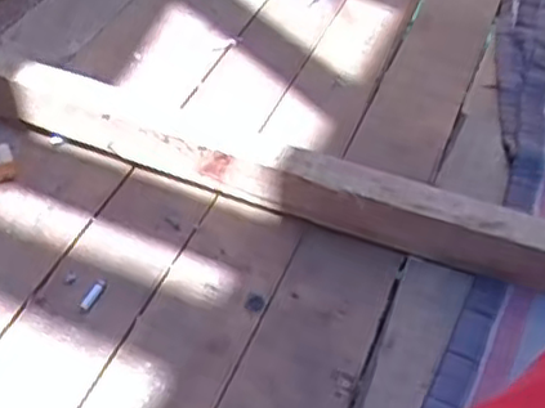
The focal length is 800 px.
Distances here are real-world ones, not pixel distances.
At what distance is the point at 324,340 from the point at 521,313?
0.159 metres

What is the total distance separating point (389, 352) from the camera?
2.082 feet

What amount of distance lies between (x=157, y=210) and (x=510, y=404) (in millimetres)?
364

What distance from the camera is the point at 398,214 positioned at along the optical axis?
0.661 metres

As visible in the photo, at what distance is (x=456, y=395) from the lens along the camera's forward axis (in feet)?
1.976

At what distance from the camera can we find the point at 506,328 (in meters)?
0.642

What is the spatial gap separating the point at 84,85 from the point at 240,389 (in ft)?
1.003

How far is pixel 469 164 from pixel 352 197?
0.170 meters

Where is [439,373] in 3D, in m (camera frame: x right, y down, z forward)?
(0.123, 0.125, 0.613)

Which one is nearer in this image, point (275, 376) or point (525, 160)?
point (275, 376)

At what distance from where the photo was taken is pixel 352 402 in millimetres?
604

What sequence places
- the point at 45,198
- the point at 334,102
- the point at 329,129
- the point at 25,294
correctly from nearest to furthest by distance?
the point at 25,294 < the point at 45,198 < the point at 329,129 < the point at 334,102

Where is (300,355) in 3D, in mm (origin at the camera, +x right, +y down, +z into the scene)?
(21, 114, 618)

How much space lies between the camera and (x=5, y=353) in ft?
1.969

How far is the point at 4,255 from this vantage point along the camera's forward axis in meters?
0.664

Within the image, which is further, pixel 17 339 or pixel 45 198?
pixel 45 198

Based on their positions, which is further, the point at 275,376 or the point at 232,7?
the point at 232,7

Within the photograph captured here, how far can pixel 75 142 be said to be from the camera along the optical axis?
2.436ft

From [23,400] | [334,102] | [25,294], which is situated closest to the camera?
[23,400]

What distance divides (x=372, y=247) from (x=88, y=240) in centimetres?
24.5

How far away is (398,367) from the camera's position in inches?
24.55

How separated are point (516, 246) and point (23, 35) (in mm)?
566

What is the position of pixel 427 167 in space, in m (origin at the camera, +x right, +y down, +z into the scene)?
(0.153, -0.036, 0.809)
